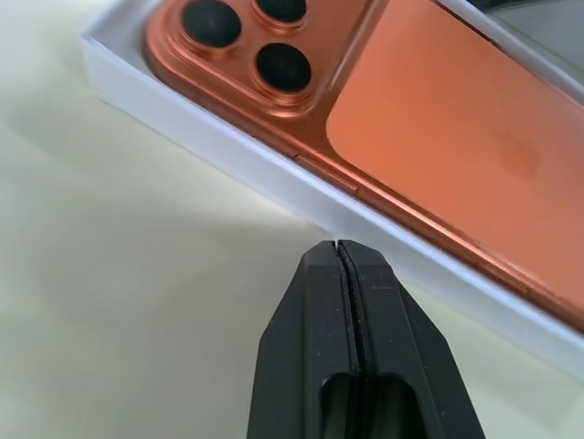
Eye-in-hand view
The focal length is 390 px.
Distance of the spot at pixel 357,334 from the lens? About 6 cm
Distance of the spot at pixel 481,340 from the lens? About 11 cm
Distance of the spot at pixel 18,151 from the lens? About 9 cm
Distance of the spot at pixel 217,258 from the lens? About 10 cm
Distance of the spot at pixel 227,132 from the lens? About 9 cm
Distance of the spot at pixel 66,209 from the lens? About 9 cm
